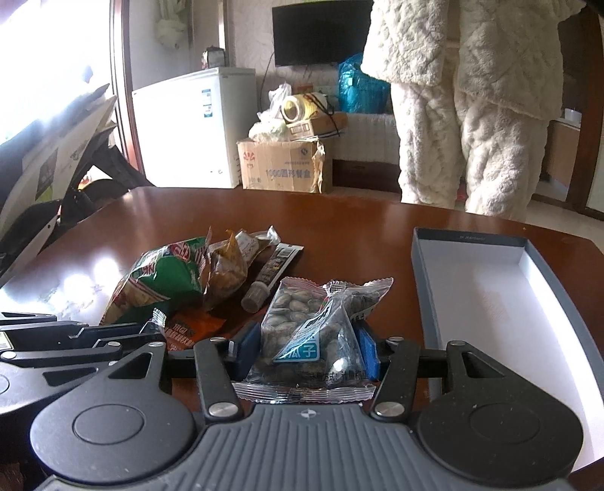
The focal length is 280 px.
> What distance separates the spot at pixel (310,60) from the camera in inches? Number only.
67.9
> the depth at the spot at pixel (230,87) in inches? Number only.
62.0
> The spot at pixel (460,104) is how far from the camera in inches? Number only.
19.3
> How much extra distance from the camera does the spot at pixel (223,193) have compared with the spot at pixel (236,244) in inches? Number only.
10.9
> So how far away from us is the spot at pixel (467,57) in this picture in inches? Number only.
13.4
